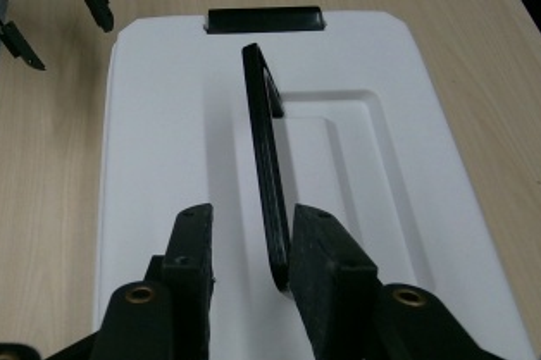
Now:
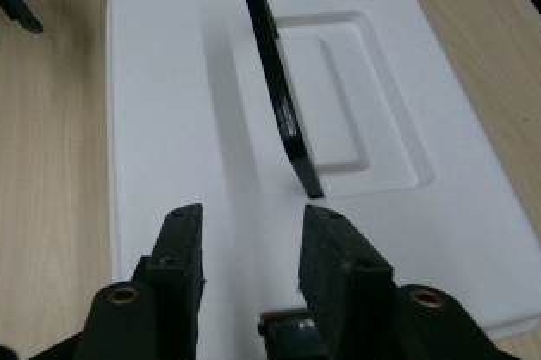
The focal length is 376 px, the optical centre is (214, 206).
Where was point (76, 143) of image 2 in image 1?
[76, 180]
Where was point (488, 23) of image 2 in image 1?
[506, 74]
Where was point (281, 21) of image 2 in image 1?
[287, 96]
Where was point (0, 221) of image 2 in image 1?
out of view
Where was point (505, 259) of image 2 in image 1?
out of view
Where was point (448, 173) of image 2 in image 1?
[449, 284]
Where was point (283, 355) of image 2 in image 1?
moved
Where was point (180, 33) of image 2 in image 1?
[180, 104]
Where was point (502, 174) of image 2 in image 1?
[506, 290]
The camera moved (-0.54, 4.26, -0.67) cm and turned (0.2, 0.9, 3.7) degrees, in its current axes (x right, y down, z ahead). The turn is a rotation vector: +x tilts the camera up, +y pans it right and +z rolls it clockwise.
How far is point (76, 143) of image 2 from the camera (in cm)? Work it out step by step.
Same point in image 1: (76, 180)
Lens distortion: small
Without the rotation = (76, 180) rotated by (-0.2, -0.9, -3.7) degrees = (68, 190)
Parallax in y = 190 − 143 = 47 px
Pixels from centre = 190 − 206 = -16 px
Depth = (focal length × move down − pixels from centre × move ahead) ÷ parallax = (376 × 4.26 − (-16) × (-0.67)) ÷ 47 = (1601.76 − 10.72) ÷ 47 = 1591.04 ÷ 47 = 33.9 cm
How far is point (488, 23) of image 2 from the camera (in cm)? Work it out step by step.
Same point in image 1: (506, 74)
Lens distortion: small
Without the rotation = (506, 74) rotated by (-0.2, -0.9, -3.7) degrees = (487, 59)
Parallax in y = 59 − 23 = 36 px
Pixels from centre = 59 − 206 = -147 px
Depth = (focal length × move down − pixels from centre × move ahead) ÷ parallax = (376 × 4.26 − (-147) × (-0.67)) ÷ 36 = (1601.76 − 98.49) ÷ 36 = 1503.27 ÷ 36 = 41.8 cm
